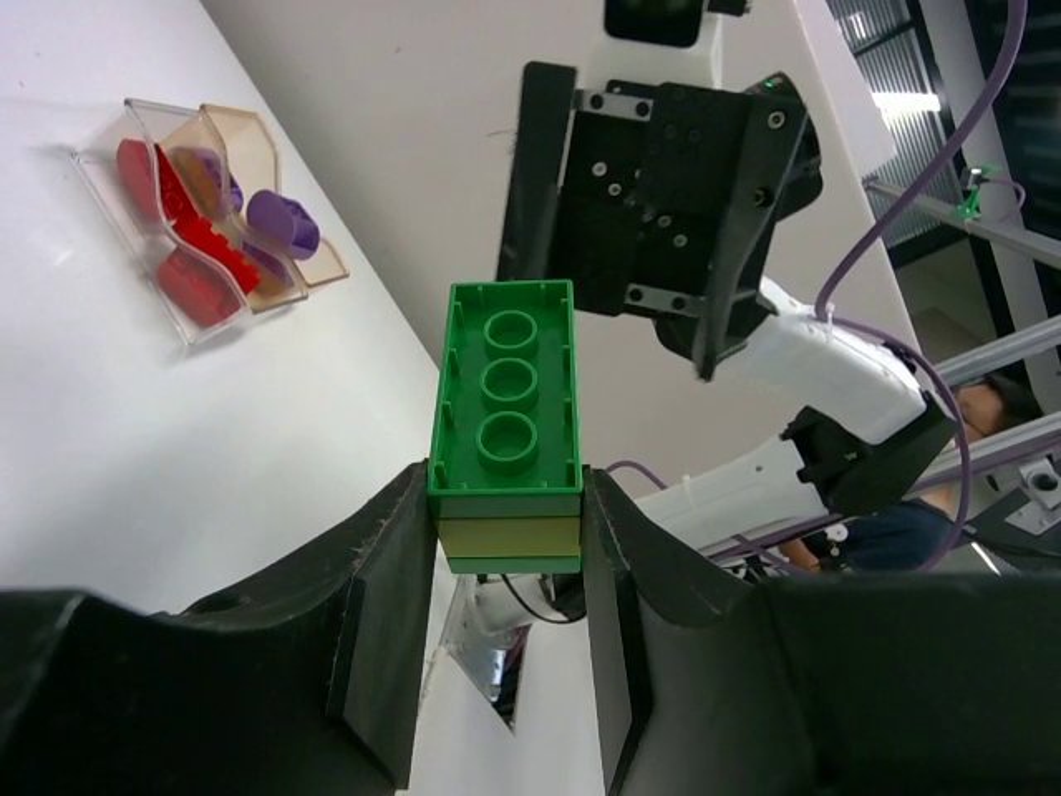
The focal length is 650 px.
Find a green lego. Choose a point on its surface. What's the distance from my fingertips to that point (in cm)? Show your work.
Where the fingertips would meet: at (507, 479), depth ≈ 14.9 cm
Green lego: at (506, 460), depth ≈ 13.3 cm
Forward = object depth - fingertip depth = 13.3 - 14.9 = -1.6 cm
Right of the fingertips ≈ 0.1 cm
Down from the fingertips ≈ -0.6 cm
Straight-line distance = √(forward² + right² + down²) = √((-1.6)² + 0.1² + (-0.6)²) = 1.7 cm
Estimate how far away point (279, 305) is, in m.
0.497
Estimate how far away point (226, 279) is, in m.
0.457
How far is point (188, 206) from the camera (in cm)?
49.8
